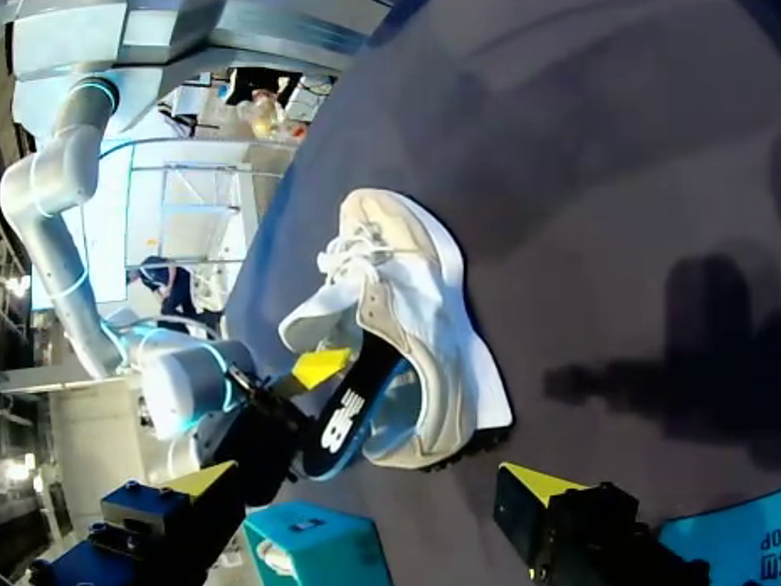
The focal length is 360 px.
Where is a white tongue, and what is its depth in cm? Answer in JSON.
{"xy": [318, 314], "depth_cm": 25.4}
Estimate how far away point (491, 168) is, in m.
0.28
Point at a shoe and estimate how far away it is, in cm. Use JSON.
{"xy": [390, 298], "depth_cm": 27.1}
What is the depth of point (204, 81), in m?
1.92
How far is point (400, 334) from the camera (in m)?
0.26
